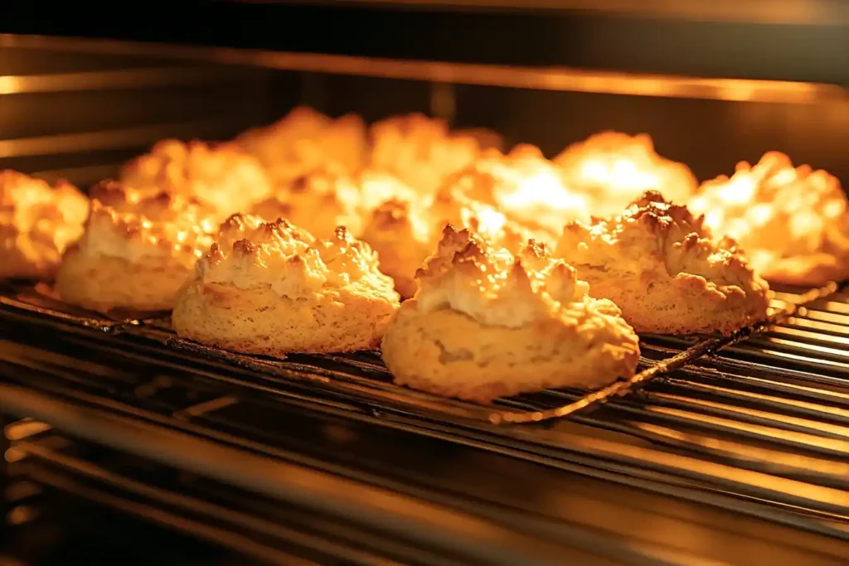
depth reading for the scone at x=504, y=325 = 47.4 centimetres.
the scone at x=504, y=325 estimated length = 7.0 centimetres.
